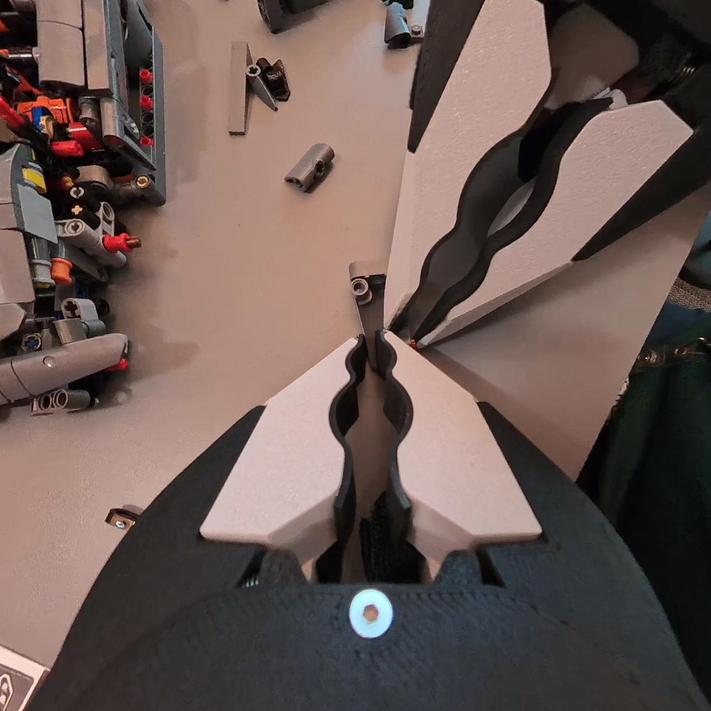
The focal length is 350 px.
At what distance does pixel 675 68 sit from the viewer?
0.086 m

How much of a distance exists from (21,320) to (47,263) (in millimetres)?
24

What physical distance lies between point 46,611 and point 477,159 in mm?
217

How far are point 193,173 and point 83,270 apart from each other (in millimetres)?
71

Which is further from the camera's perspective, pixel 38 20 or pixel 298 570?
pixel 38 20

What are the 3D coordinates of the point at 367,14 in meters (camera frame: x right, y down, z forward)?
(0.008, -0.192, 0.208)

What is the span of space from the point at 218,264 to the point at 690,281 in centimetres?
130.0

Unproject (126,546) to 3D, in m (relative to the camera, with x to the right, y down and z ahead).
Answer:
(-0.040, 0.034, 0.062)

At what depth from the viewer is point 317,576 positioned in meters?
0.130

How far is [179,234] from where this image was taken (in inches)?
6.78

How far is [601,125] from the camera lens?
9.4 cm

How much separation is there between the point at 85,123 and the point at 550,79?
0.557ft

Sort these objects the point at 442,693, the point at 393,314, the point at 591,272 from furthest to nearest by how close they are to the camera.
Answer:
the point at 591,272
the point at 393,314
the point at 442,693

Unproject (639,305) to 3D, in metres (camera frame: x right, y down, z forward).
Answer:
(0.135, -0.023, 0.158)

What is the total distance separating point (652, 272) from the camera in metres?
0.162

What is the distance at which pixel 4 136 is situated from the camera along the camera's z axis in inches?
5.46

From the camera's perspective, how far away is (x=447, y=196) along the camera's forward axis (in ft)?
0.364

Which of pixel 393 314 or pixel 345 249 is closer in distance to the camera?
pixel 393 314

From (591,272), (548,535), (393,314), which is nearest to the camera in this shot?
(548,535)

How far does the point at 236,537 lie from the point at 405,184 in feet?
0.360

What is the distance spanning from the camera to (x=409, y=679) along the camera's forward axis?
40 millimetres

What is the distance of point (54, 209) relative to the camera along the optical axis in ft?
0.484

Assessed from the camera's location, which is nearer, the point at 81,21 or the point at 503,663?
the point at 503,663
